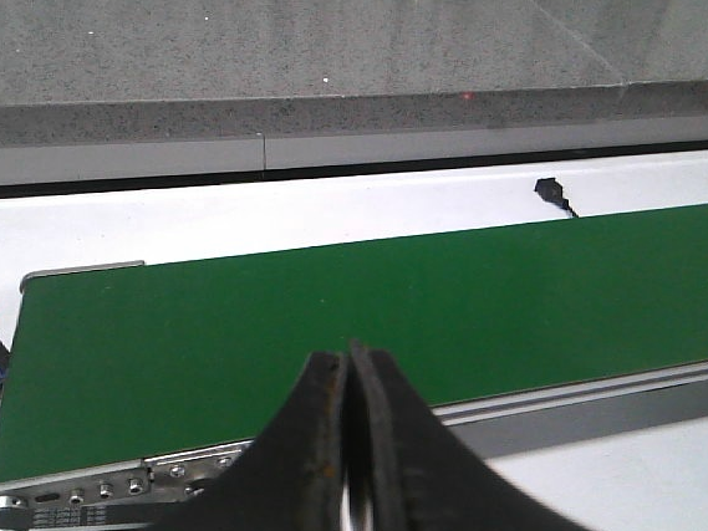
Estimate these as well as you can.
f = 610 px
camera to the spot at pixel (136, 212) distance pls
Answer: 56.8 centimeters.
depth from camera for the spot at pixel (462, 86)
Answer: 59.7 centimeters.
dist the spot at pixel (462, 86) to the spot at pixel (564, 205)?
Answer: 15.8 centimeters.
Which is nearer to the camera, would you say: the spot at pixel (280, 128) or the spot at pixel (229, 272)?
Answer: The spot at pixel (229, 272).
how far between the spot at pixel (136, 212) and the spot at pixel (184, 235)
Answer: 5.9 centimeters.
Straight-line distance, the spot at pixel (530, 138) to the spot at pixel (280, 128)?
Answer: 27.8 centimeters.
